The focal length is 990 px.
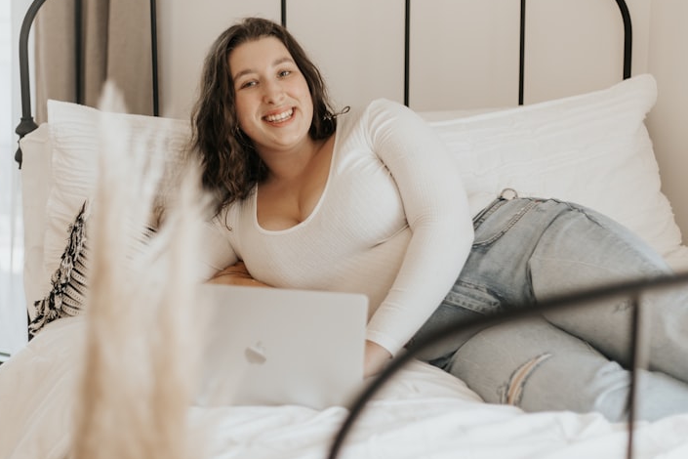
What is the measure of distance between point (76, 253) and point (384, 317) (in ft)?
1.94

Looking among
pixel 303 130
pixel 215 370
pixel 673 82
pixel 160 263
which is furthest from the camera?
pixel 673 82

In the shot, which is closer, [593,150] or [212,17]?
[593,150]

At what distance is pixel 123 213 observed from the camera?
37cm

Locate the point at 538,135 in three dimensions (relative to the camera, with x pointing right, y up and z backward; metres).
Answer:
(0.42, 0.20, -2.15)

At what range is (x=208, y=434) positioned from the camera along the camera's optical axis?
1.26 feet

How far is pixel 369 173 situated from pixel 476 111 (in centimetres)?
50

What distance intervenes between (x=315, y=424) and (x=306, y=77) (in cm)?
90

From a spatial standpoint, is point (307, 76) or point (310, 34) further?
point (310, 34)

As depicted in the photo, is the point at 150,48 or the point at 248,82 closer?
the point at 248,82

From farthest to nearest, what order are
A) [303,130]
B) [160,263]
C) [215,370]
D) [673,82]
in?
1. [673,82]
2. [303,130]
3. [215,370]
4. [160,263]

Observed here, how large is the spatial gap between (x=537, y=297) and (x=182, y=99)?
1355 mm

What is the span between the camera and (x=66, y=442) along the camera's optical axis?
1374 millimetres

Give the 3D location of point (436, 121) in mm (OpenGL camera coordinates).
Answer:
(202, 235, -2170)

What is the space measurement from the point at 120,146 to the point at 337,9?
2.27 meters

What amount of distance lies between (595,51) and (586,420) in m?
1.42

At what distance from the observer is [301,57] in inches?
79.0

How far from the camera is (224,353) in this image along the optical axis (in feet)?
4.51

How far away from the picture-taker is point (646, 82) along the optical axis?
2220 mm

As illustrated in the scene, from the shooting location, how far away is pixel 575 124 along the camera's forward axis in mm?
2171

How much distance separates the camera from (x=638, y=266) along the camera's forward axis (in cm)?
158

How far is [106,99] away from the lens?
410 millimetres

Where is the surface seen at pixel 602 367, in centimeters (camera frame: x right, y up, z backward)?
(37, -20, -144)
